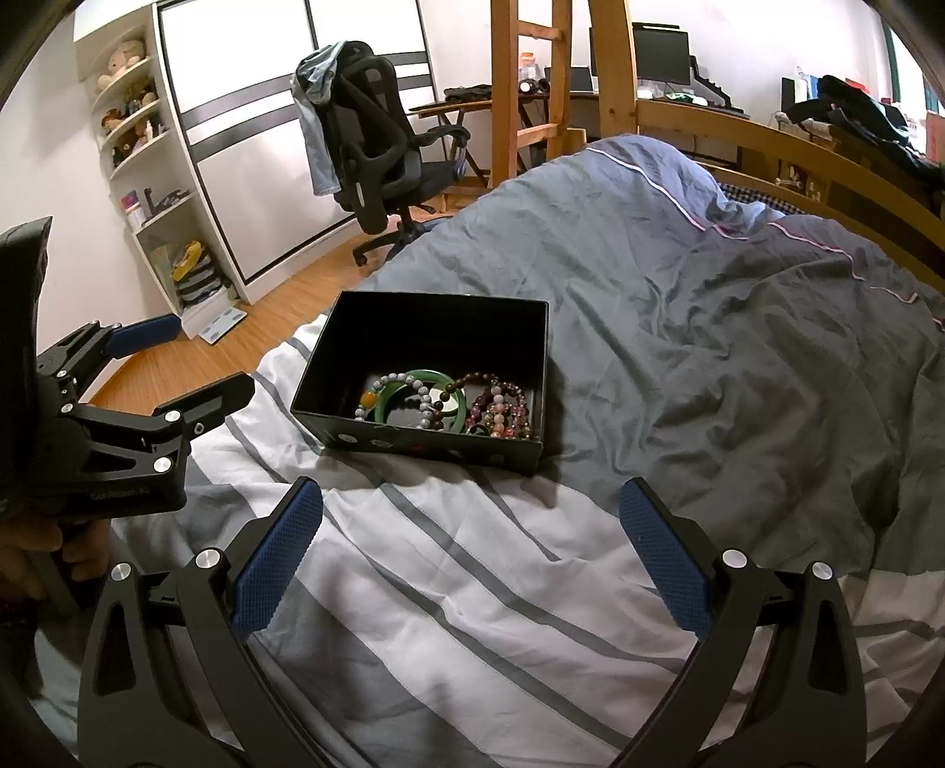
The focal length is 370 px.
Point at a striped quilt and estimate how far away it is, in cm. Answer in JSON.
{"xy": [449, 591], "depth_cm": 18.6}
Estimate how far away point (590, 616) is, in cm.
16.4
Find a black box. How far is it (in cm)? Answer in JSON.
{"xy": [414, 441], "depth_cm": 23.9}
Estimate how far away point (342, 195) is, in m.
1.350
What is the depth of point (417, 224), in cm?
160.6
